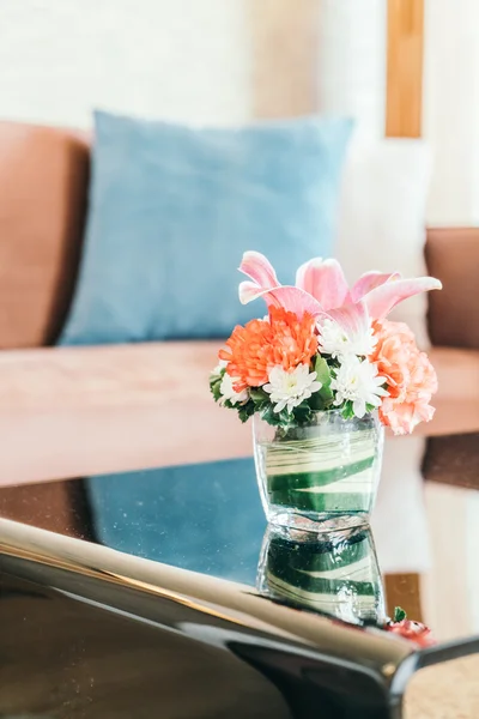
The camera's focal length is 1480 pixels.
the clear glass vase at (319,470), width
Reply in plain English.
95 millimetres, roughly.

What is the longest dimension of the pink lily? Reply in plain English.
About 149 millimetres.

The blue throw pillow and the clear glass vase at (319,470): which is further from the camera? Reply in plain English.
The blue throw pillow is the more distant one.

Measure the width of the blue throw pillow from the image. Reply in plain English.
Approximately 364 millimetres.

